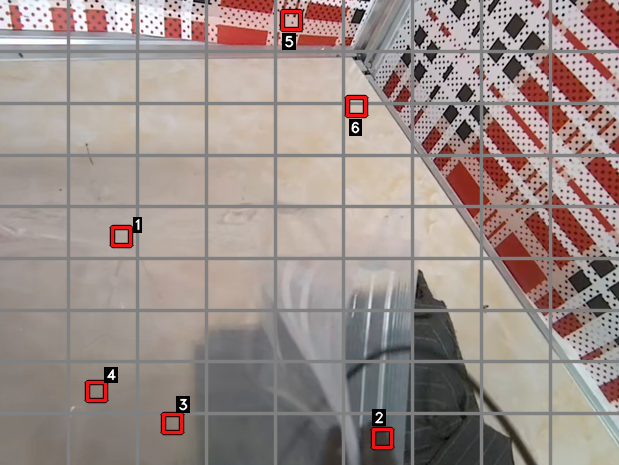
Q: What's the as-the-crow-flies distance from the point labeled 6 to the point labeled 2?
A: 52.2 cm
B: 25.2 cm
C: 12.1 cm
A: A
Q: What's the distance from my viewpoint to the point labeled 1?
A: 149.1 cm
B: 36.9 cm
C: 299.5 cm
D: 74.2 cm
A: B
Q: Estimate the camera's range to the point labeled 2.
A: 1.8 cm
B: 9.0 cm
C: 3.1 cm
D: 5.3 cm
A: B
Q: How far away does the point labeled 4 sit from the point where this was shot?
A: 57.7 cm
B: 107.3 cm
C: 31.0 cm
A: C
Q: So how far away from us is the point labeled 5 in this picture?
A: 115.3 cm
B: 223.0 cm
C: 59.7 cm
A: C
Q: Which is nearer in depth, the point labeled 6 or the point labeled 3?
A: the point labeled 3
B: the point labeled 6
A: A
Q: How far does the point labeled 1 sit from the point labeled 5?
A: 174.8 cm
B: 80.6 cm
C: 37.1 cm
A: C
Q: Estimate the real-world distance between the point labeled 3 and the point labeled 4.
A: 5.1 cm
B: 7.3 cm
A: A
